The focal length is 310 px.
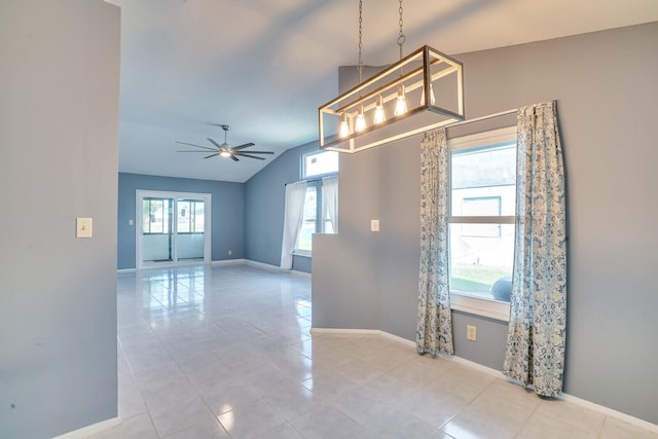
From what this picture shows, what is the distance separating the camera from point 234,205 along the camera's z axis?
9180 mm

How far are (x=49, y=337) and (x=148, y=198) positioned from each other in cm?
701

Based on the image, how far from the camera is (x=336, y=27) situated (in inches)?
106

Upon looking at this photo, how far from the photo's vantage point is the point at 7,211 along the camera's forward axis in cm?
167

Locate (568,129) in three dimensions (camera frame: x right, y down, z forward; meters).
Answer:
(1.69, -0.64, 2.20)

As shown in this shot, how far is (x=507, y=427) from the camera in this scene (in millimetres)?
1912

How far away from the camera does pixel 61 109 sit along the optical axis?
5.96ft

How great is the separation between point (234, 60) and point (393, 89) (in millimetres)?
1710

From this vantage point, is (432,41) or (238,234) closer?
(432,41)

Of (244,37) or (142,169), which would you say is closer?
(244,37)

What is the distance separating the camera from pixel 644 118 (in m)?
1.92

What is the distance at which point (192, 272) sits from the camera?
24.2ft

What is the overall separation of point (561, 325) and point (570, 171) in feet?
3.55

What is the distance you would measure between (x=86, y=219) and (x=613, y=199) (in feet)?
10.9

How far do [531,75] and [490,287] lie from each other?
5.60 ft

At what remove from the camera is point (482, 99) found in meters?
2.61

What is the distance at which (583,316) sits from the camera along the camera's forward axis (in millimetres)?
2137

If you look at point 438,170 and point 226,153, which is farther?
point 226,153

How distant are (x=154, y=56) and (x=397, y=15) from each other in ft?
7.97

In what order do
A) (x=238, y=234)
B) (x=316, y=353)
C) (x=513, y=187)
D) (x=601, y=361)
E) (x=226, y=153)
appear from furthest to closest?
(x=238, y=234) → (x=226, y=153) → (x=316, y=353) → (x=513, y=187) → (x=601, y=361)

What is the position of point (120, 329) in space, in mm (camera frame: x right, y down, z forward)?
(-2414, 1276, 3602)

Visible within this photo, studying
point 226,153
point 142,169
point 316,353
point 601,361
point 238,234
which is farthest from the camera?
point 238,234

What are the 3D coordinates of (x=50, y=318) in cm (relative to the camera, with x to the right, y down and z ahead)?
(-159, 57, 178)
